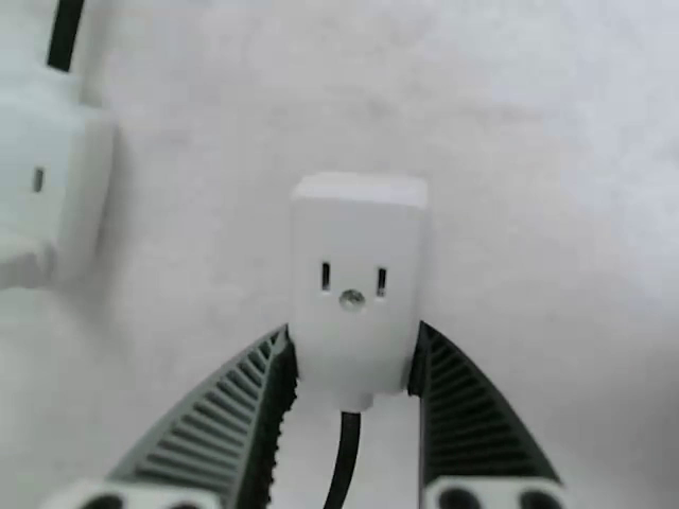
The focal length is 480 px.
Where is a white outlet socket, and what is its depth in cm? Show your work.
Position in the image: (357, 223)
Edge pixels: (293, 291), (417, 293)
Size in the image = sqrt((417 - 293)^2 + (293 - 291)^2) = 124 px
True size: about 2.8 cm
Depth = focal length * true size / size in the image = 480 * 2.8 / 124 = 10.8 cm
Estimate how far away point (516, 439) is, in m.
0.088
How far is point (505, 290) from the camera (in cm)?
14.0
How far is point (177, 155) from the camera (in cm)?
11.8
